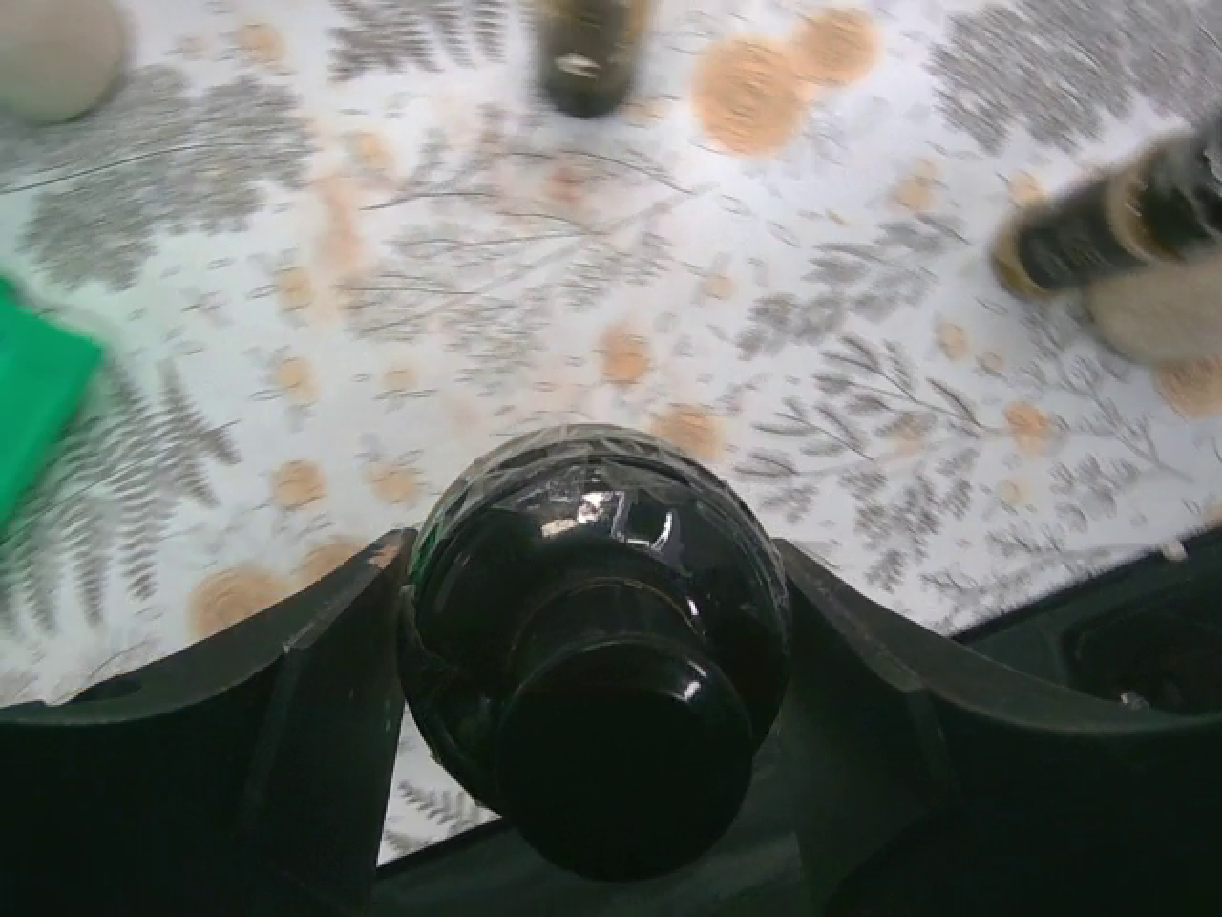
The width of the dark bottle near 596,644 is 0.058 metres.
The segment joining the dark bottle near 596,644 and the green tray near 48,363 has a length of 0.264 metres.
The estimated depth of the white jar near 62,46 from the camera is 0.258 metres.
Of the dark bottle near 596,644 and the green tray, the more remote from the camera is the green tray.
